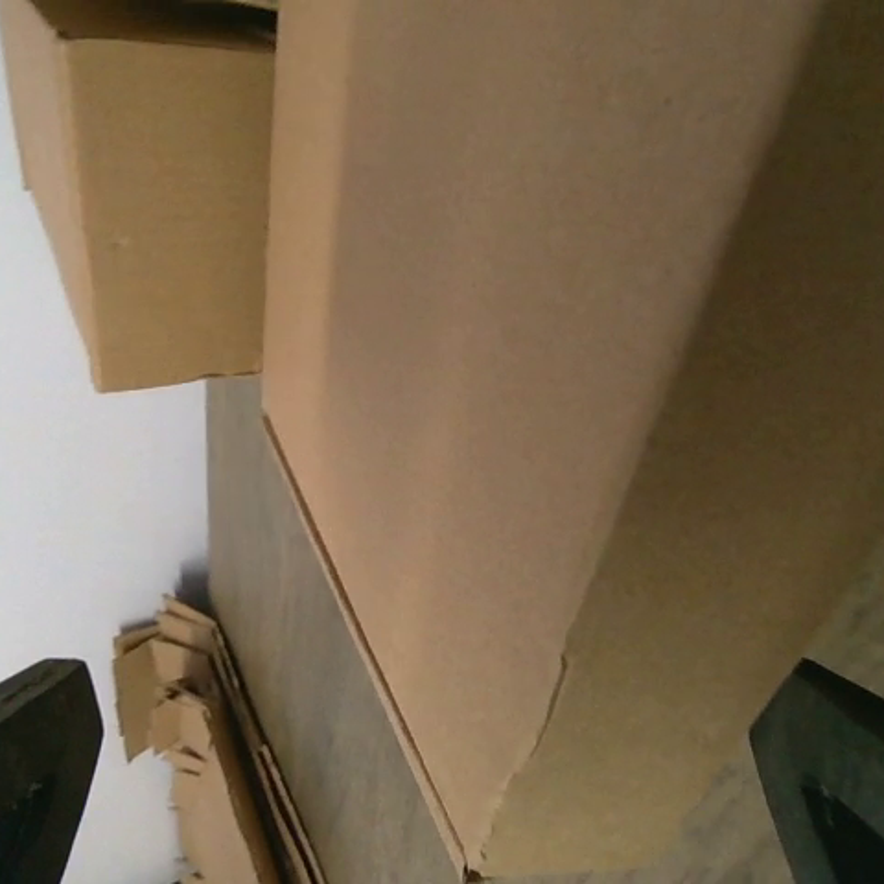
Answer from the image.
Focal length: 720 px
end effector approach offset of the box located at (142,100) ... 10.7 cm
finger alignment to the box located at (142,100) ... 6.5 cm to the left, 7.3 cm up
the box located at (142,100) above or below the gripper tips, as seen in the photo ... above
